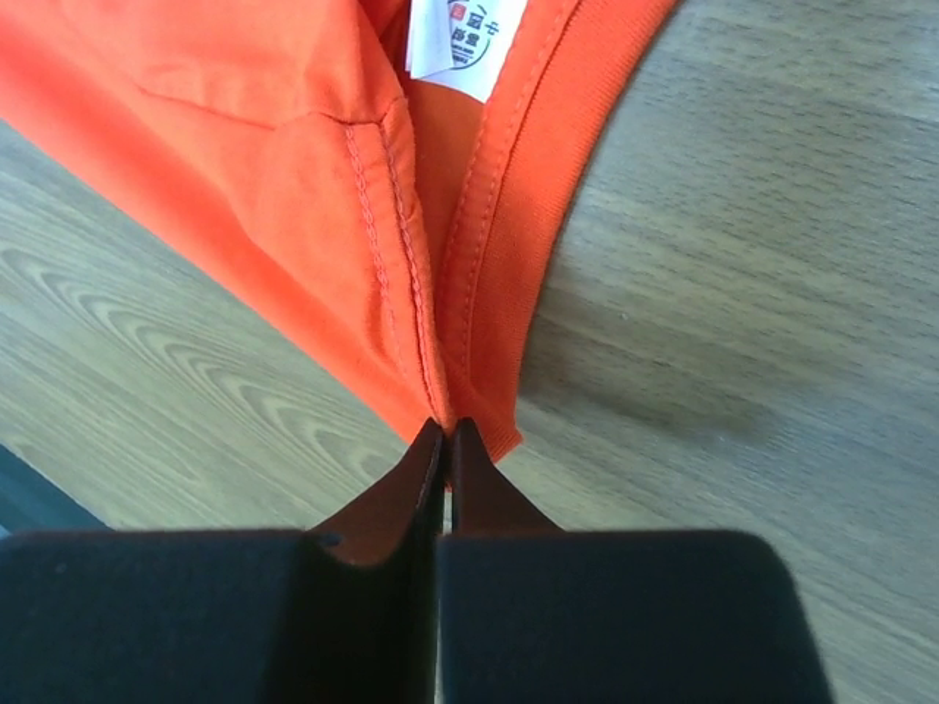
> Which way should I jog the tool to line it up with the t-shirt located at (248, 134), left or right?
left
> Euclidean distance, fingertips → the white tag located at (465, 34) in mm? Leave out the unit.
96
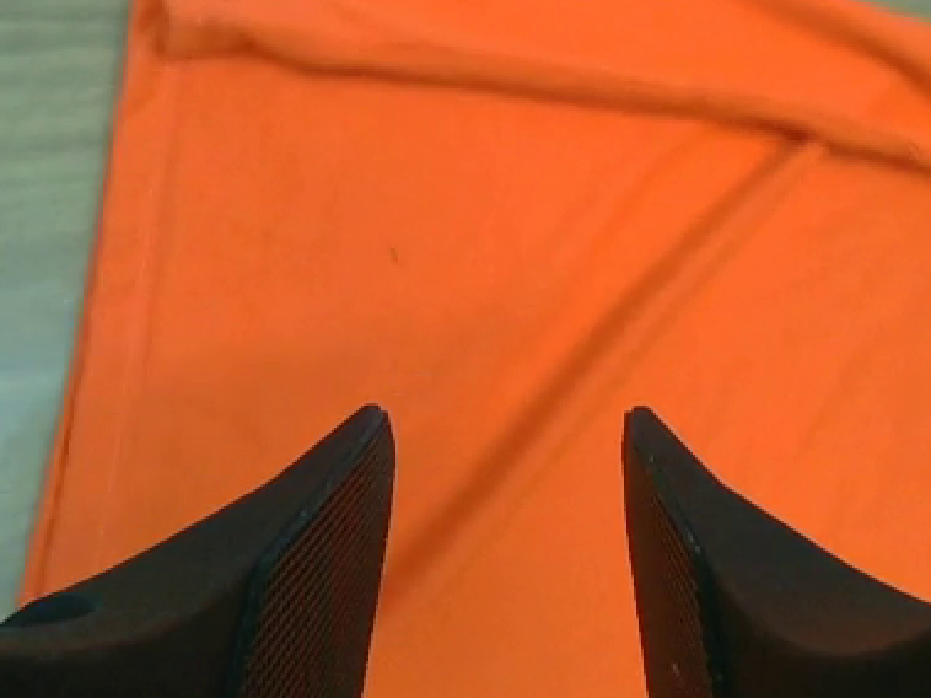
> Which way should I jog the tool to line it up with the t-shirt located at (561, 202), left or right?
right
